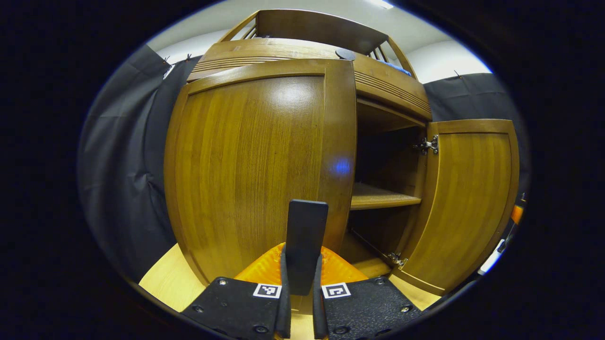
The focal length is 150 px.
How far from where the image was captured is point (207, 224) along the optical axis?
181mm

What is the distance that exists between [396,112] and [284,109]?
0.853ft

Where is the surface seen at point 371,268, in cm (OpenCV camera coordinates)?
(22.0, 34.0, 33.7)

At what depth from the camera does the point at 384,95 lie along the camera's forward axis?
23.7 cm

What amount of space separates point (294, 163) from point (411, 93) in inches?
14.25

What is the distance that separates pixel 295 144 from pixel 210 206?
14.9cm

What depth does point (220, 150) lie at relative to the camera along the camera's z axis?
17.1 cm

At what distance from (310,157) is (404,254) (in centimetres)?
42.5

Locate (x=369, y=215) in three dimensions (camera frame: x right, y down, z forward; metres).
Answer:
(0.272, 0.193, 0.522)

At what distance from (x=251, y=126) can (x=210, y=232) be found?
0.182 m

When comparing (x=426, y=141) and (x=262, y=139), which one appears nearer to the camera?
(x=262, y=139)

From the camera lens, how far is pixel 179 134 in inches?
7.00

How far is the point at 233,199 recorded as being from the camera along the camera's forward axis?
172mm

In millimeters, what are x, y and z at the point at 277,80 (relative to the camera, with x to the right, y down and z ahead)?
(-27, -127, 153)

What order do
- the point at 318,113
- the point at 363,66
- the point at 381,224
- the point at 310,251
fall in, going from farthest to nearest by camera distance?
1. the point at 381,224
2. the point at 363,66
3. the point at 318,113
4. the point at 310,251

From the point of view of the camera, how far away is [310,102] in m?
0.150

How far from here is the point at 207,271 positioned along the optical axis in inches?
7.55

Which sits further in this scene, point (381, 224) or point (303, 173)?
point (381, 224)

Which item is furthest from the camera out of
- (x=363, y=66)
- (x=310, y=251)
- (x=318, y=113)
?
(x=363, y=66)

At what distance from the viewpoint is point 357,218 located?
23.75 inches

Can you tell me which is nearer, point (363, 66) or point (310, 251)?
point (310, 251)

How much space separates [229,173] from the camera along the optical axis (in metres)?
0.171

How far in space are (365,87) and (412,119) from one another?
0.153m
